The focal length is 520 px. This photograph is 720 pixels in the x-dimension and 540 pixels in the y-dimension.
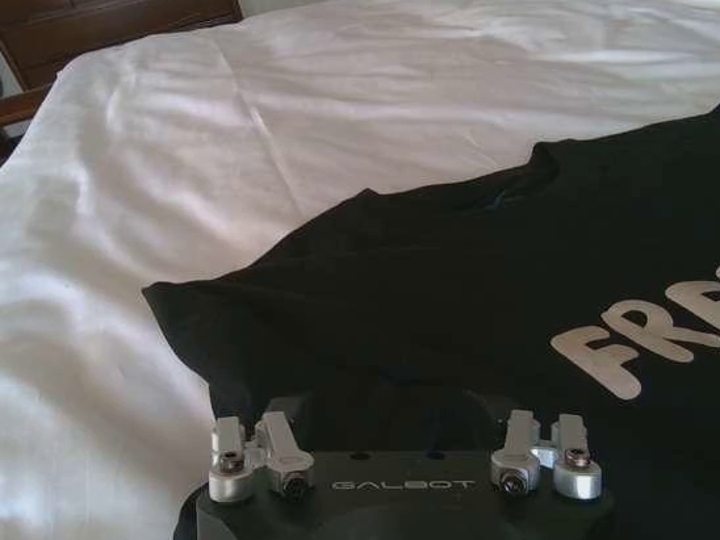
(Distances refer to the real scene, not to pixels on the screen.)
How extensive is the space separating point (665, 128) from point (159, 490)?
1.546ft

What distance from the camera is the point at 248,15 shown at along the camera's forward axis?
3101 mm

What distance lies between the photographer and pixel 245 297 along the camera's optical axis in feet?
0.980

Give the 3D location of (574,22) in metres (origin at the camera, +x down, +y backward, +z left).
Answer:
(-0.341, -0.723, -0.296)

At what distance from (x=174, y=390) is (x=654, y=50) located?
0.628m

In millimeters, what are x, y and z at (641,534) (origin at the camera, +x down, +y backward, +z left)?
(91, -174, -97)

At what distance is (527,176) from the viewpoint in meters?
0.412

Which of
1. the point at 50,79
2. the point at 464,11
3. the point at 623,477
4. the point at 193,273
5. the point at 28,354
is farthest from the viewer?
the point at 50,79

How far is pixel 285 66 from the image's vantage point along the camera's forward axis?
84.0cm

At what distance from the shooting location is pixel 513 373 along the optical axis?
0.806 ft

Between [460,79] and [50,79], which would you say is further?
[50,79]

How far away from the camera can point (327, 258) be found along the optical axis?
1.107 ft

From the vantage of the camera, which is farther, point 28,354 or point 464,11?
point 464,11

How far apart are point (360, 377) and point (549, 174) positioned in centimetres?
25.9

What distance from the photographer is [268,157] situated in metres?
0.517

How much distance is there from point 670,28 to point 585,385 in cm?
61.6

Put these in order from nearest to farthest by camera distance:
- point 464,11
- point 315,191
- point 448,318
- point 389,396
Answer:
point 389,396 → point 448,318 → point 315,191 → point 464,11

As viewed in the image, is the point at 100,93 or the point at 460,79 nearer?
the point at 460,79

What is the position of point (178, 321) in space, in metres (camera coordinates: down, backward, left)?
(0.029, -0.292, 0.103)

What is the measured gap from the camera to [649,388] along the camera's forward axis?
229 millimetres

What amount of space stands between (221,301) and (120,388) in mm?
73

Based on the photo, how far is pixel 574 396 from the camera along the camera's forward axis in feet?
0.754

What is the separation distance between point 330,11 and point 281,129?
2.524 ft
